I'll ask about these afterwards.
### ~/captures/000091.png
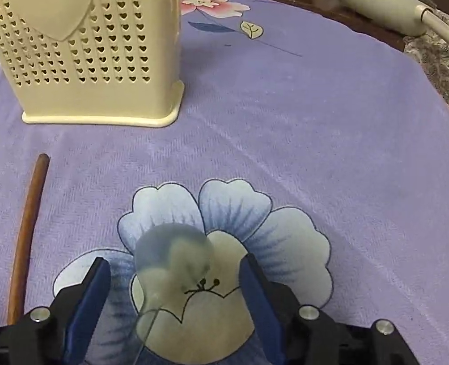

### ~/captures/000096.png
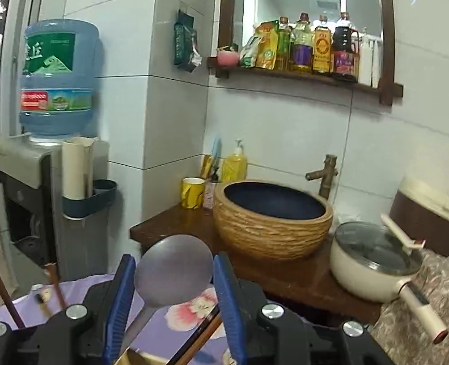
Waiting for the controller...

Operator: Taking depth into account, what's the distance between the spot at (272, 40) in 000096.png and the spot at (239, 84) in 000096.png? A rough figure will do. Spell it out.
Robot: Twenty-five centimetres.
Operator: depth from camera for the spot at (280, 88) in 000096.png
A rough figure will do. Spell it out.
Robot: One hundred three centimetres.
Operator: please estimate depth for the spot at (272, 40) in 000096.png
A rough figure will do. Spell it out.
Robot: Ninety-one centimetres.
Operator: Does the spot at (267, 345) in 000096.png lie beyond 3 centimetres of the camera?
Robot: Yep.
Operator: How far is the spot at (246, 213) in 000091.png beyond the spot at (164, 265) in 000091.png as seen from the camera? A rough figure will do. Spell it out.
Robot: Two centimetres.
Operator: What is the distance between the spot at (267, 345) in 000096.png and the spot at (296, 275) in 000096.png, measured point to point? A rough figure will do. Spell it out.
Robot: Seventy-one centimetres.
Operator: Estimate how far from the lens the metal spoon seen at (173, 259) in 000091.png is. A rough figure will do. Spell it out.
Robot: Thirteen centimetres.
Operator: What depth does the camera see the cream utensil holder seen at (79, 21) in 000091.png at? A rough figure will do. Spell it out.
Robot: Twelve centimetres.
